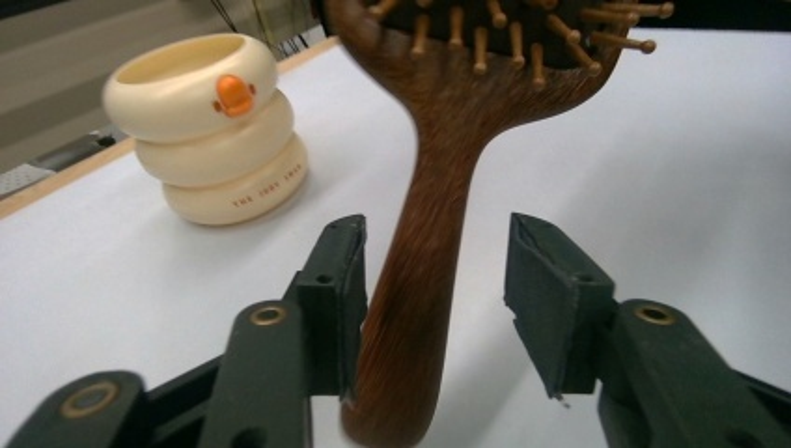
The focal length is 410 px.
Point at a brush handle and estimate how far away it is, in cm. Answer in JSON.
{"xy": [388, 415], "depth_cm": 9.8}
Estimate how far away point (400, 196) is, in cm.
27.2
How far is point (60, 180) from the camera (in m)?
0.405
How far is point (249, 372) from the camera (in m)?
0.056
